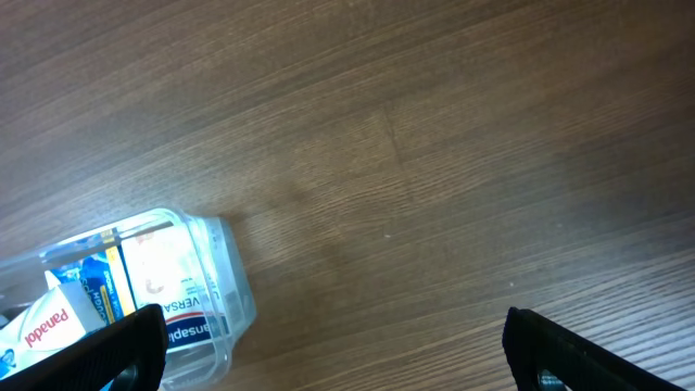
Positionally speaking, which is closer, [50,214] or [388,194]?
[388,194]

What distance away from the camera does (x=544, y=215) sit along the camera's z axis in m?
0.317

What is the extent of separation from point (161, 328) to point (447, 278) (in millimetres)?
277

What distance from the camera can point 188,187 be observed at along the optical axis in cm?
35.2

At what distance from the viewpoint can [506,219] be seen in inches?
12.61

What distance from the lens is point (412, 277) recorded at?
1.076ft

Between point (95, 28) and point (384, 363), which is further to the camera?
point (95, 28)

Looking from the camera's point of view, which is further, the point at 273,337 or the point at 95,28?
the point at 95,28

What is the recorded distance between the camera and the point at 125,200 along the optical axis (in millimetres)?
359

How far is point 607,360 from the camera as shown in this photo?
0.213 feet

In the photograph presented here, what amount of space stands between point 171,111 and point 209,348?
0.231 m

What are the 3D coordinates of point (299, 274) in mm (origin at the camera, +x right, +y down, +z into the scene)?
(-43, 77, 339)

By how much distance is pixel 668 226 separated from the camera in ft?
1.005

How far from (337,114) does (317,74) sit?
44mm

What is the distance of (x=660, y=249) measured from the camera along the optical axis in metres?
0.307

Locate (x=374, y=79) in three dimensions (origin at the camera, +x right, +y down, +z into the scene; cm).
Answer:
(2.8, -10.9, 33.5)

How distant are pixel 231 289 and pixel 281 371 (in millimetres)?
98

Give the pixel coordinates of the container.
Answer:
(223, 284)
